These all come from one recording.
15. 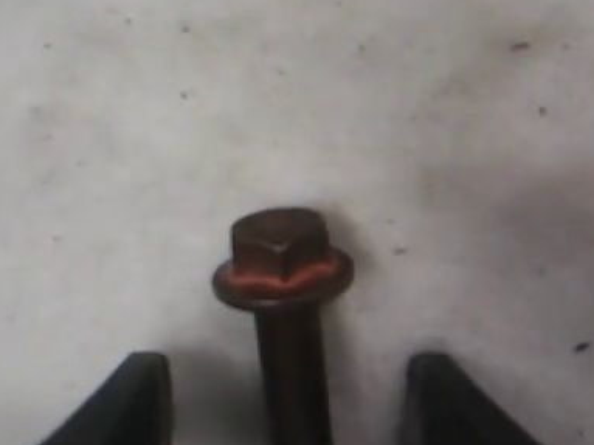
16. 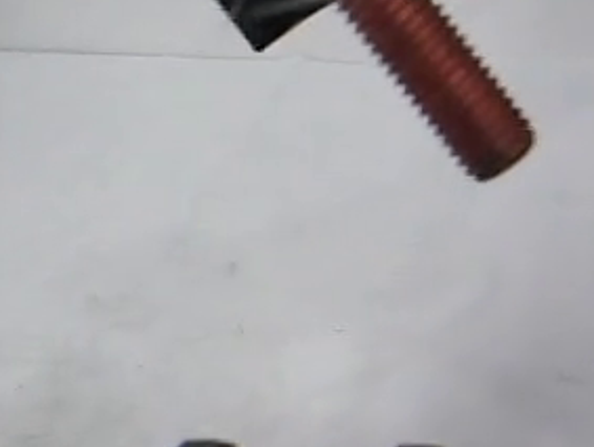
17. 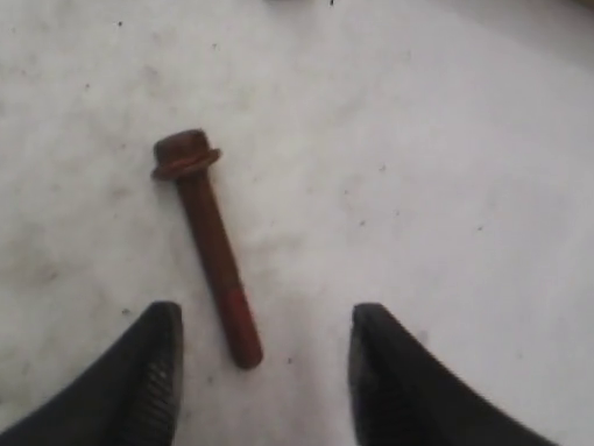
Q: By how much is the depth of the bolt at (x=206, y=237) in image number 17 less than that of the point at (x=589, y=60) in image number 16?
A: 52.9 cm
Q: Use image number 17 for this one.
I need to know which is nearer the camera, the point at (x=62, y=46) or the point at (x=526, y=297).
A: the point at (x=62, y=46)
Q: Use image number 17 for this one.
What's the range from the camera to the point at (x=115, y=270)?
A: approximately 16.4 cm
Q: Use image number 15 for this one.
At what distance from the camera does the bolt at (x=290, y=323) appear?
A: approximately 10.9 cm
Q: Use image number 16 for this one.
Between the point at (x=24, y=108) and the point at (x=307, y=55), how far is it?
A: approximately 20.8 cm
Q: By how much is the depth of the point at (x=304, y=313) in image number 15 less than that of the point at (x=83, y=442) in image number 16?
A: 30.6 cm
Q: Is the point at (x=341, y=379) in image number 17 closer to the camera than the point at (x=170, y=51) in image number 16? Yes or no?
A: yes
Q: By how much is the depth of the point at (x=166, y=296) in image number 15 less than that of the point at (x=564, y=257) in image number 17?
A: 11.6 cm
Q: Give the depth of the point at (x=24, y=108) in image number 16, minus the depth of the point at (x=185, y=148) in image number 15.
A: 63.0 cm
